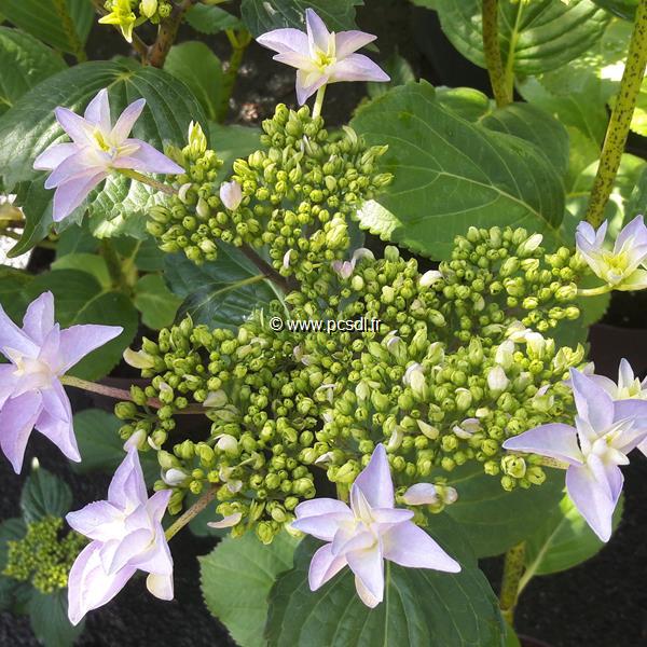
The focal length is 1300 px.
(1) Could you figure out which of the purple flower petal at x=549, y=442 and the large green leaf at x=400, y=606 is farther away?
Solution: large green leaf
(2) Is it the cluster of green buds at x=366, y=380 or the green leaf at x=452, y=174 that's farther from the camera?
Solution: green leaf
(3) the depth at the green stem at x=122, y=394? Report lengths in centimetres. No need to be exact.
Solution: 31
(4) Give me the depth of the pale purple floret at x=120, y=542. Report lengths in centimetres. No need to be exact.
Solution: 28
